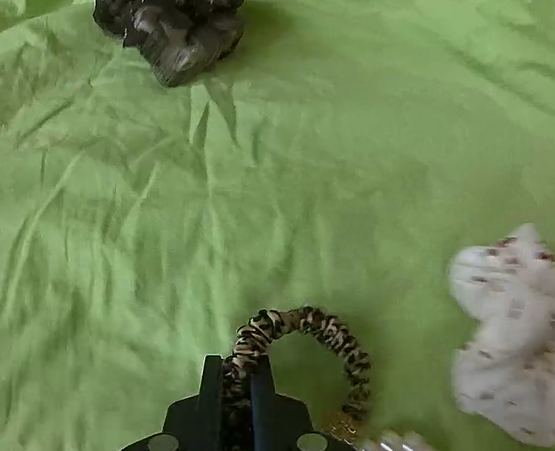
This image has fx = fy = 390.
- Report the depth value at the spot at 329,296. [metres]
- 0.149 metres
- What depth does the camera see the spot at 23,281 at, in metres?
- 0.133 metres
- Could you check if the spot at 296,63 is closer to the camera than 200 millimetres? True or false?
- false
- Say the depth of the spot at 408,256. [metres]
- 0.166 metres
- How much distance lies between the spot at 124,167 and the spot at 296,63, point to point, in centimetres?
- 13.4 centimetres
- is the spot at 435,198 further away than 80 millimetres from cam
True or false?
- true
